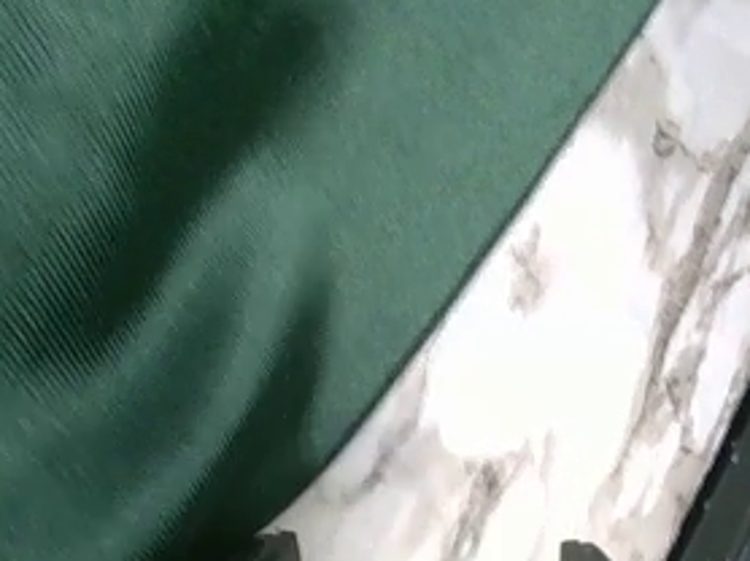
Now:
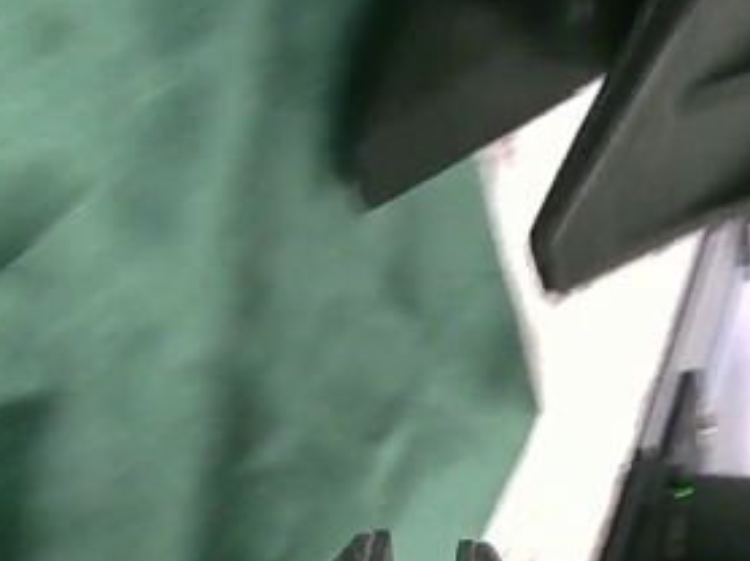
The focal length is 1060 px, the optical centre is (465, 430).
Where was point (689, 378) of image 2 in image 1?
out of view
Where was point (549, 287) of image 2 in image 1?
moved
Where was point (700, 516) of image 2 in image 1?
out of view
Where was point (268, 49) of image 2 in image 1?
out of view
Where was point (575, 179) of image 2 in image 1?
moved
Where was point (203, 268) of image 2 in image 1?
out of view
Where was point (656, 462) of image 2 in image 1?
out of view
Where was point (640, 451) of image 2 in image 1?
out of view
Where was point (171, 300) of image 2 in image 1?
out of view
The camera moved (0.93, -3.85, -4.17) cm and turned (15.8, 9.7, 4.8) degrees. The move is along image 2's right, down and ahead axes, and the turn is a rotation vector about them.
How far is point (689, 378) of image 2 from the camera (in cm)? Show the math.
Same point in image 1: out of view, so can't triangulate
Depth ≈ 59.1 cm
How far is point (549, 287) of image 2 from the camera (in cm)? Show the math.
Same point in image 1: it moved, so can't triangulate
Depth ≈ 17.5 cm
